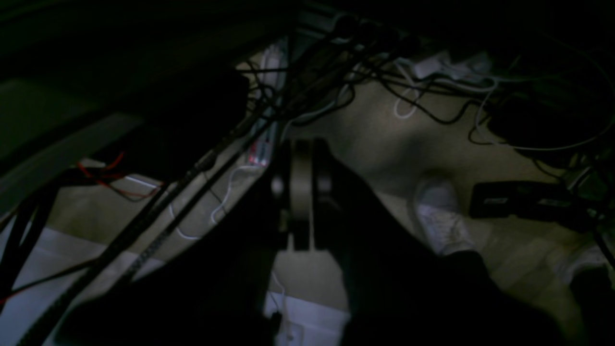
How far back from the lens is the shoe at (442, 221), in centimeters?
74.1 cm
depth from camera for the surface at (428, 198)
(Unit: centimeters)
75.7 cm
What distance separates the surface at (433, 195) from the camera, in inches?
29.6 in
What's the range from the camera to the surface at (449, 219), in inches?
29.1 in
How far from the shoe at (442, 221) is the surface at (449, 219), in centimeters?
2.1 cm
